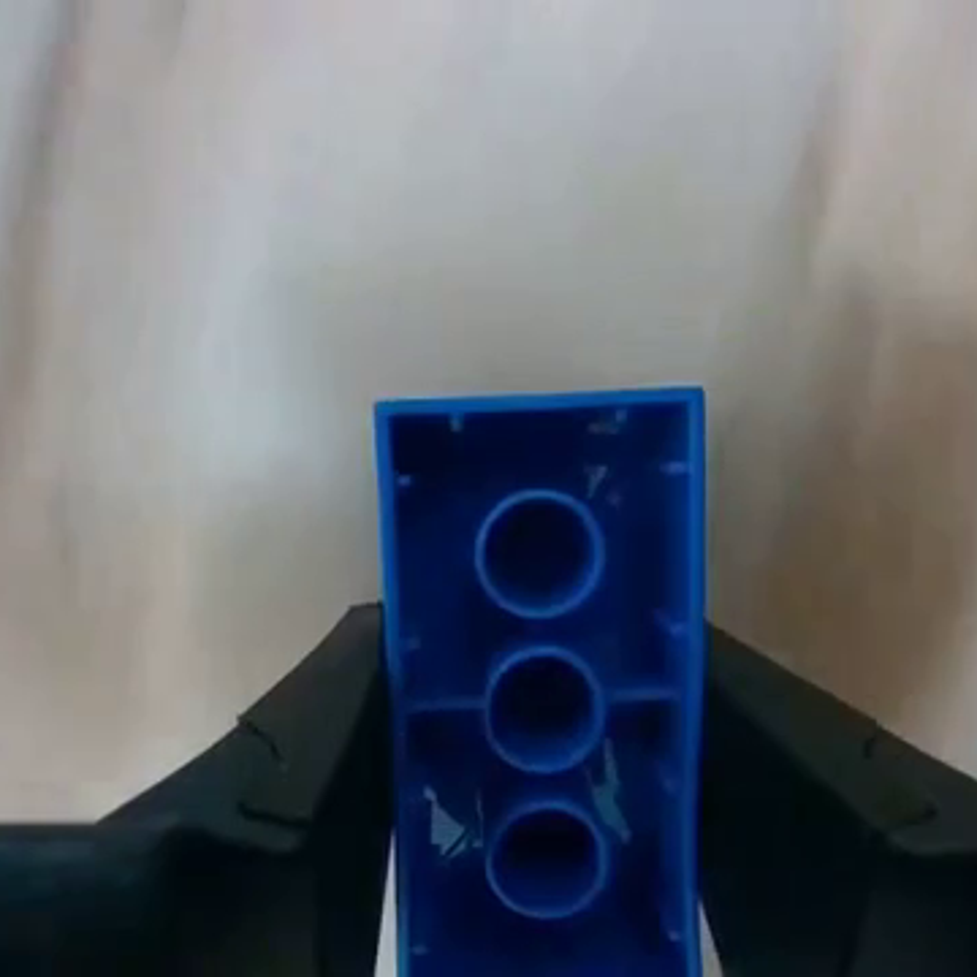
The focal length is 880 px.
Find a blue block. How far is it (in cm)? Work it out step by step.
Pixel: (541, 487)
Endpoints: (392, 686), (701, 682)
Apparent size = sqrt((701 - 392)**2 + (686 - 682)**2) = 309 px
Actual size ~ 2.9 cm
Distance = focal length * actual size / apparent size = 880 * 2.9 / 309 = 8.3 cm
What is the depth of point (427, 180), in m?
0.103
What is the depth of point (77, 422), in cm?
10.5
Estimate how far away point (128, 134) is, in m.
0.101
